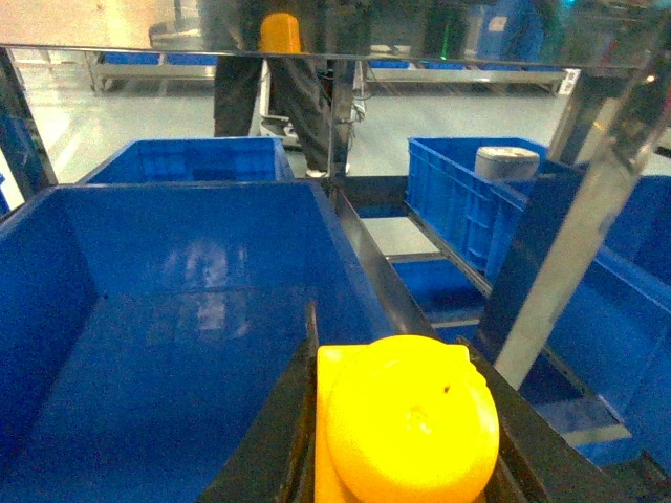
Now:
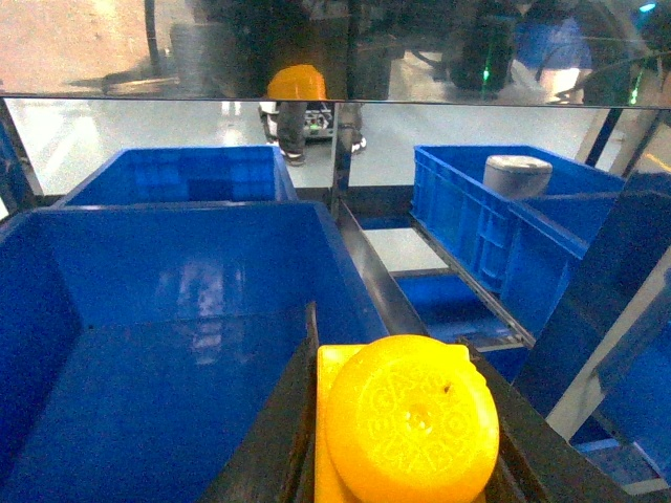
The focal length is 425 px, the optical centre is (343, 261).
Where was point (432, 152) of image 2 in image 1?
[426, 143]
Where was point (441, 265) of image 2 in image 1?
[434, 250]
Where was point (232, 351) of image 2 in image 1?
[235, 319]
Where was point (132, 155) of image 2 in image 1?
[141, 146]
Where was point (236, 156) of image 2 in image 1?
[239, 147]
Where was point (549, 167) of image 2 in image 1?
[537, 156]
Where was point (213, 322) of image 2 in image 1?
[217, 293]
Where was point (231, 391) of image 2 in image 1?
[233, 352]
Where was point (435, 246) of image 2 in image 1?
[428, 233]
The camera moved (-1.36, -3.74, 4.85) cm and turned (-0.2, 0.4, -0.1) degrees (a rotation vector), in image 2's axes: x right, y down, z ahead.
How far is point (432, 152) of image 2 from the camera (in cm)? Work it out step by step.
Same point in image 1: (426, 143)
Lens distortion: small
Corrected for the turn = (426, 143) rotated by (0.2, -0.4, 0.1) degrees = (423, 142)
Shift in y = 142 - 152 = -10 px
Pixels from centre = 142 - 261 = -119 px
Depth = (focal length · move down - pixels from centre · move ahead) / shift = (425 · (-3.74) - (-119) · 4.85) / (-10) = (-1589.5 - (-577.15)) / (-10) = -1012.35 / (-10) = 101.2 cm
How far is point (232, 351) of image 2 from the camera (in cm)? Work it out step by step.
Same point in image 1: (235, 319)
Lens distortion: small
Corrected for the turn = (235, 319) rotated by (0.2, -0.4, 0.1) degrees = (232, 317)
Shift in y = 317 - 351 = -34 px
Pixels from centre = 317 - 261 = 56 px
Depth = (focal length · move down - pixels from centre · move ahead) / shift = (425 · (-3.74) - 56 · 4.85) / (-34) = (-1589.5 - 271.6) / (-34) = -1861.1 / (-34) = 54.7 cm
